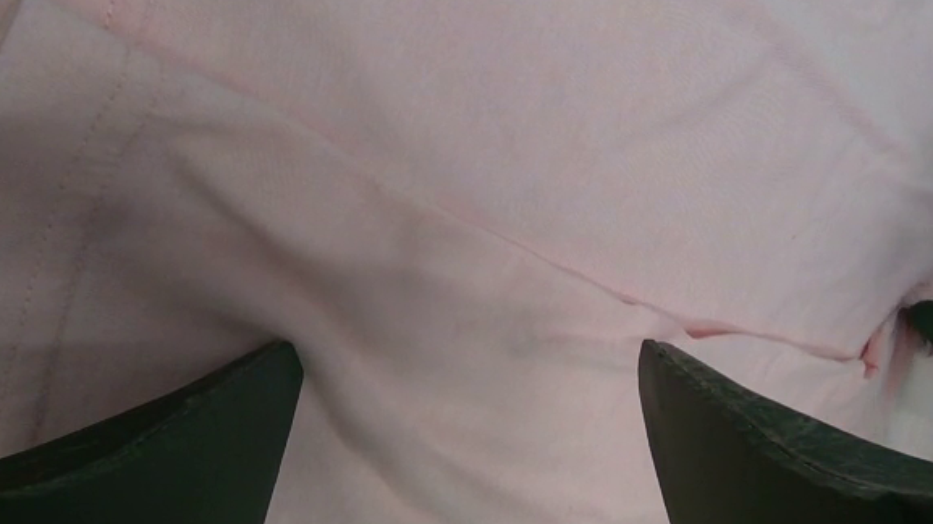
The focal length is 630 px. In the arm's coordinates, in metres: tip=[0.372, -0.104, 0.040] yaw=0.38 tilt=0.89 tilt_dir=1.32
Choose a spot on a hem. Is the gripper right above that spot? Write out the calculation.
Hem: pixel (63, 89)
Spot straight below the gripper: (407, 328)
Offset right in the image ≈ -0.072 m
Offset up in the image ≈ 0.059 m
Image right, in the arm's axes = (cos(yaw), sin(yaw)) = (cos(0.38), sin(0.38)) = (0.929, 0.371)
Image up, in the arm's axes = (-sin(yaw), cos(yaw)) = (-0.371, 0.929)
Move = offset right * image right + offset up * image up = -0.072 * (0.929, 0.371) + 0.059 * (-0.371, 0.929) = (-0.089, 0.028) m
Target = tip + move = (0.372, -0.104) + (-0.089, 0.028) = (0.283, -0.076) m
Distance to move = sqrt((-0.089)^2 + 0.028^2) = 0.093 m
Lined up (within 0.02 m)? 0.093 >= 0.02, so no
